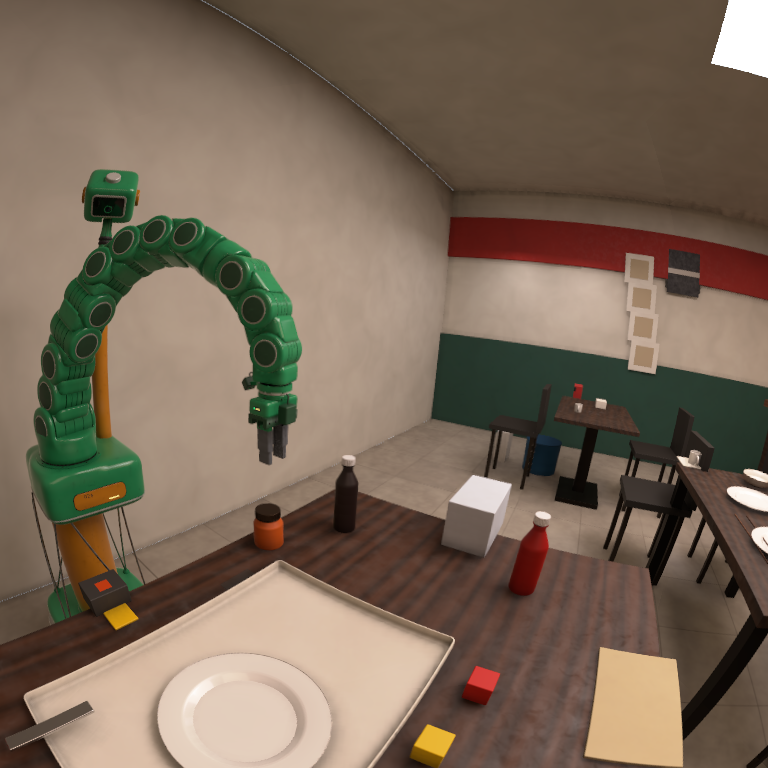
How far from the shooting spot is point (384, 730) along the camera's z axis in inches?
14.39

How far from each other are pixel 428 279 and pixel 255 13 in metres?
3.25

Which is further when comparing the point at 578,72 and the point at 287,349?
the point at 578,72

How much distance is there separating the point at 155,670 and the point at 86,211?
1.05 metres

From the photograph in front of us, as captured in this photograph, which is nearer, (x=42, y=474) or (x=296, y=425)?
(x=42, y=474)

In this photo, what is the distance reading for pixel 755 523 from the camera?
904 millimetres

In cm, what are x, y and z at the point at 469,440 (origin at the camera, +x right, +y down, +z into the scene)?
(95.0, 62.8, 421.0)

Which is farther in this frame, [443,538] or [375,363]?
[375,363]

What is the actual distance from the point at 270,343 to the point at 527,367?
413.0 centimetres

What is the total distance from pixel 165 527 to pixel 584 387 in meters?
4.21

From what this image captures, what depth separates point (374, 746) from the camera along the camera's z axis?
0.34m

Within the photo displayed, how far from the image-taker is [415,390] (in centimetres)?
443.3

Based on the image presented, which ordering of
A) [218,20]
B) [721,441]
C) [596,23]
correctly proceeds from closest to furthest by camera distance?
1. [596,23]
2. [218,20]
3. [721,441]

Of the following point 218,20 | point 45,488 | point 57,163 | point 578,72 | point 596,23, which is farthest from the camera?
point 578,72

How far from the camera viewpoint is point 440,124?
278.8 cm

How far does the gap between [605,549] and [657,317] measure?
2800mm

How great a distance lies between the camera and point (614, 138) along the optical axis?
92.14 inches

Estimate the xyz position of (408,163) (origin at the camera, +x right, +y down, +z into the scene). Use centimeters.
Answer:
(24.3, -219.0, 342.4)

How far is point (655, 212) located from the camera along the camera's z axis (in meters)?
3.37

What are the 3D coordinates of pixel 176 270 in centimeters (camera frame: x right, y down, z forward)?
(-101.5, -55.5, 165.8)

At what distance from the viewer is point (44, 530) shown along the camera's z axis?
1167mm

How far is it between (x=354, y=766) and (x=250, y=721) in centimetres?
14.5

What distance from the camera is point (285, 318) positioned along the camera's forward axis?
2.279 feet
